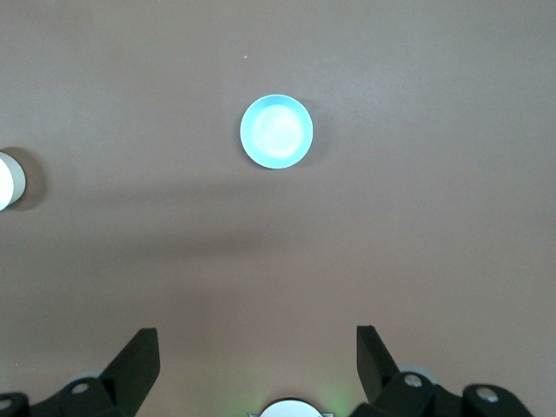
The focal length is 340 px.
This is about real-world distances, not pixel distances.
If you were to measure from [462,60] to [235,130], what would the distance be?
0.40 metres

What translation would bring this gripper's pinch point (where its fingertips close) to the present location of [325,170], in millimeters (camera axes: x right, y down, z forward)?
(92, -130, 441)

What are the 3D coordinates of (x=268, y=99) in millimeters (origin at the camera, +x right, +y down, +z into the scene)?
(-20, -184, 561)

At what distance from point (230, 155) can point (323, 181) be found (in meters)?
0.17

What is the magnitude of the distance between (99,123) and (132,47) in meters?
0.15

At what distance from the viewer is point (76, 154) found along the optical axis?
61.8cm

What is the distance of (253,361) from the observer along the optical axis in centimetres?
70.0

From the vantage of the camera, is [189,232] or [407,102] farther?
[189,232]

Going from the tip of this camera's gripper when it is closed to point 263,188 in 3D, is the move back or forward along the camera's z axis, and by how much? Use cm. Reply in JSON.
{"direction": "forward", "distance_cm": 45.3}

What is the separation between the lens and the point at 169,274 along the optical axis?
0.66 m

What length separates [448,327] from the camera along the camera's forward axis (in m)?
0.66

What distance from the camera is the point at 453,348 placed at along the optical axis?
26.49 inches

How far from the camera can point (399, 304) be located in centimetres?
65.7

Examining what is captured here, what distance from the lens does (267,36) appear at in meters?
0.56

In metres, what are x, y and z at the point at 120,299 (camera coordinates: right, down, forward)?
(-0.326, 0.182, 0.681)

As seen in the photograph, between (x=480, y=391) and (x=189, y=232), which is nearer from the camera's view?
(x=480, y=391)

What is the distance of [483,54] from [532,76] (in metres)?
0.09

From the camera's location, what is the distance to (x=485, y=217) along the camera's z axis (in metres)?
0.61

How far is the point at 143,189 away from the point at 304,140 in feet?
1.02

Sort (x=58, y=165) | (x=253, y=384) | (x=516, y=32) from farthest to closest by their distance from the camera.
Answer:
(x=253, y=384)
(x=58, y=165)
(x=516, y=32)

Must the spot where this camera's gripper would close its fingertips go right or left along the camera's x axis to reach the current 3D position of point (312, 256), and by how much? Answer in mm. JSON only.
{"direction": "right", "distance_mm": 72}

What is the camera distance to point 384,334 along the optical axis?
673 mm

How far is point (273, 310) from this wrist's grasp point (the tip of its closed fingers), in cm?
52.6

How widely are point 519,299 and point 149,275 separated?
0.72m

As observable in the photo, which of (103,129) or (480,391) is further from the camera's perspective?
(103,129)

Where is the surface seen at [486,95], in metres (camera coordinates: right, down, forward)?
(0.349, -0.194, 0.563)

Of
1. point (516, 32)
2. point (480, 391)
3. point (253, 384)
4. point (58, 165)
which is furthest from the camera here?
point (253, 384)
